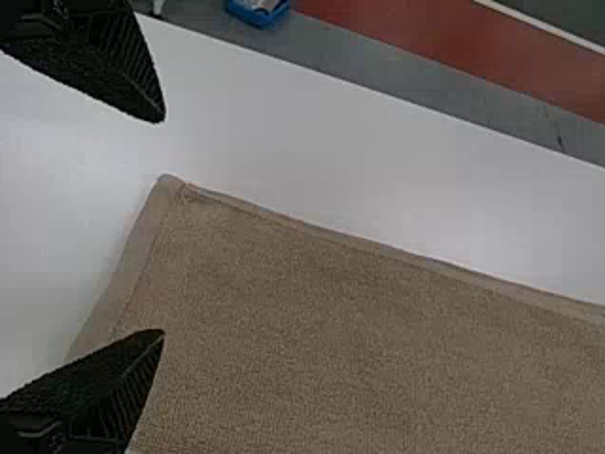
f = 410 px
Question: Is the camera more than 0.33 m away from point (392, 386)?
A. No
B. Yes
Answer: A.

